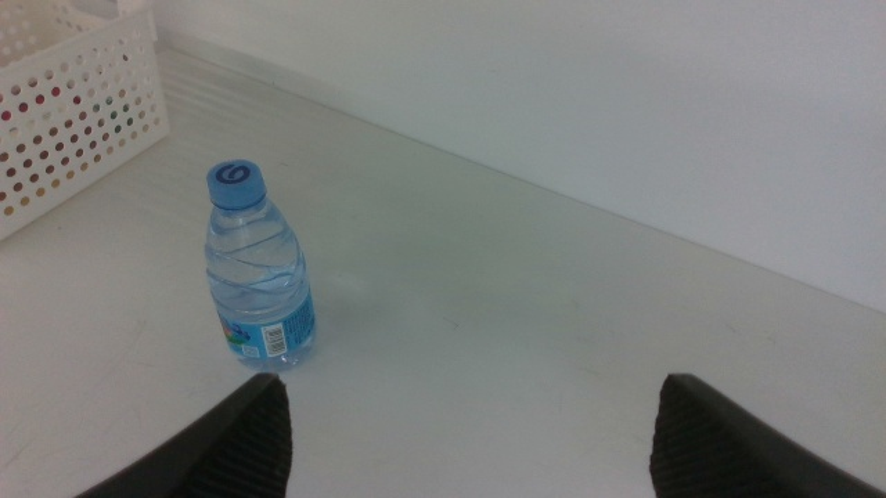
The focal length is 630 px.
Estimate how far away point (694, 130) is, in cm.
53.5
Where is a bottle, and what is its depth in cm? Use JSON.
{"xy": [259, 277], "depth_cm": 39.7}
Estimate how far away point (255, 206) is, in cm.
37.8
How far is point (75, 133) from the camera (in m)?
0.56
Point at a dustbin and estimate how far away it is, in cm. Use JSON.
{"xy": [76, 96], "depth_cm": 55.1}
